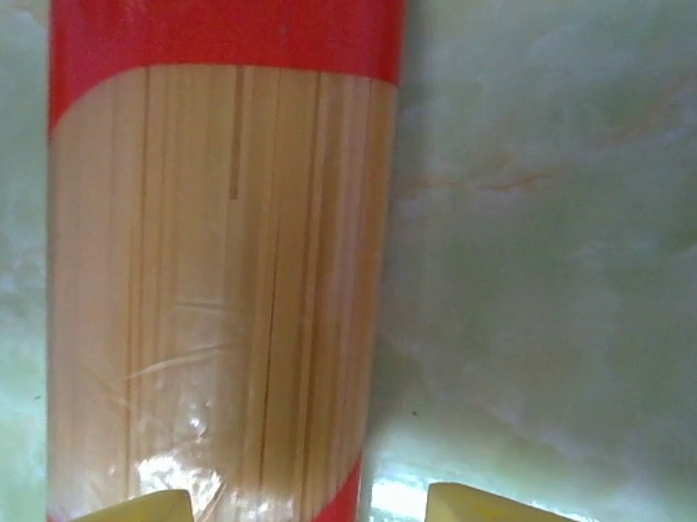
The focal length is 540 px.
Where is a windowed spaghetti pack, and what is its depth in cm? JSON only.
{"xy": [221, 101], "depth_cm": 10.7}
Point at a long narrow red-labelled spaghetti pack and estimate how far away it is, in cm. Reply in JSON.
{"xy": [120, 22], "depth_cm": 11.1}
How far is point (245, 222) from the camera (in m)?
0.110
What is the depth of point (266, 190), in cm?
10.8
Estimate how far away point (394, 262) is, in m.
0.125
